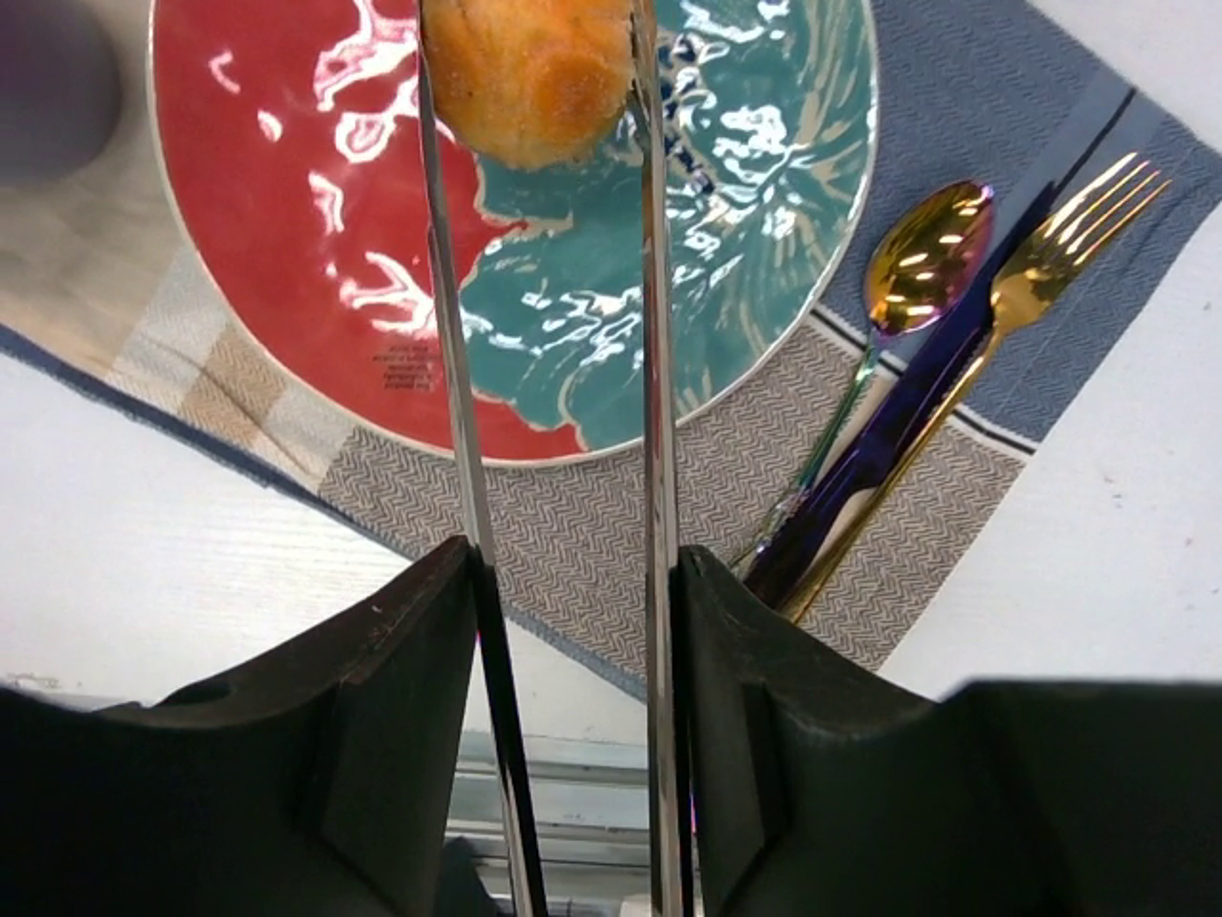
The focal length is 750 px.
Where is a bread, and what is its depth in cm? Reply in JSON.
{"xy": [531, 75], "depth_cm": 17.4}
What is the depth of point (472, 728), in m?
0.291
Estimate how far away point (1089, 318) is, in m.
0.257
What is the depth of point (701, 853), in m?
0.099
